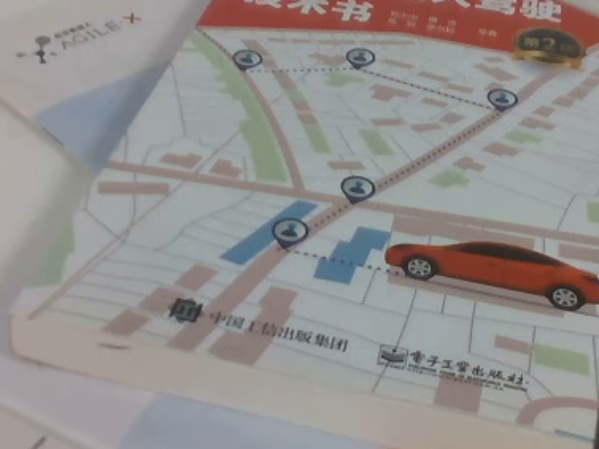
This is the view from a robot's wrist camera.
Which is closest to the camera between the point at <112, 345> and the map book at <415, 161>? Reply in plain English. The point at <112, 345>, it seems.
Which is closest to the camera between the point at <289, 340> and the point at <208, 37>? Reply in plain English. The point at <289, 340>, it seems.
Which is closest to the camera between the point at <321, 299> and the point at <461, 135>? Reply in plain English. The point at <321, 299>, it seems.
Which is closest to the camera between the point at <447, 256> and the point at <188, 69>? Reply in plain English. The point at <447, 256>, it seems.
